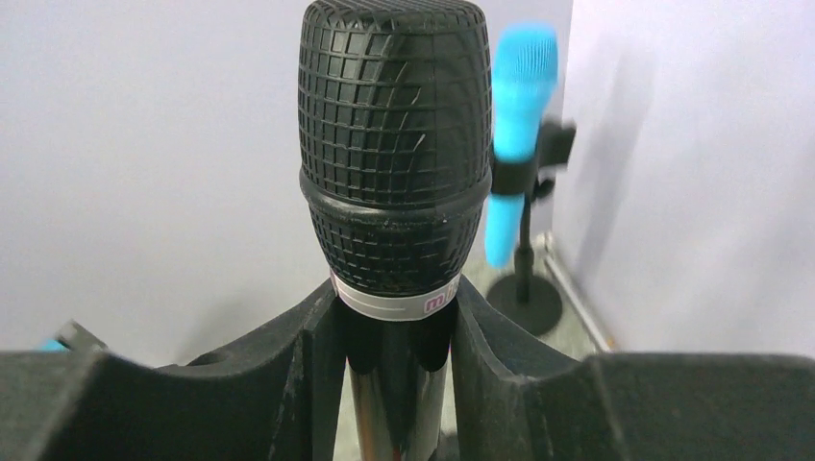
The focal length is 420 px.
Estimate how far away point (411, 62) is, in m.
0.076
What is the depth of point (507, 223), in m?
0.387
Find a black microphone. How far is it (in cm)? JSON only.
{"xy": [394, 101], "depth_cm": 7.9}
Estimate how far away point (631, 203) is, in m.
0.427
